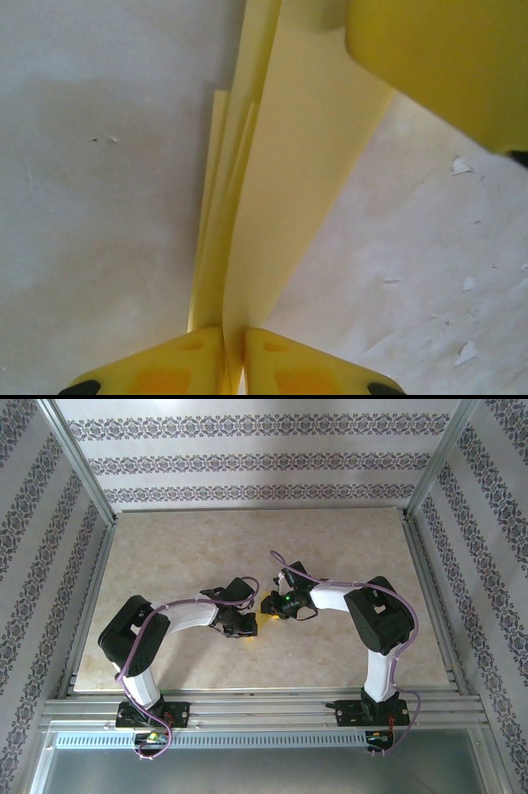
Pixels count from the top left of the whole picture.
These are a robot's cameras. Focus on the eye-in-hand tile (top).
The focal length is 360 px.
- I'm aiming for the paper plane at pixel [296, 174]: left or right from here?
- right
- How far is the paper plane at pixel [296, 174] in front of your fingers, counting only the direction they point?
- 1.4 centimetres
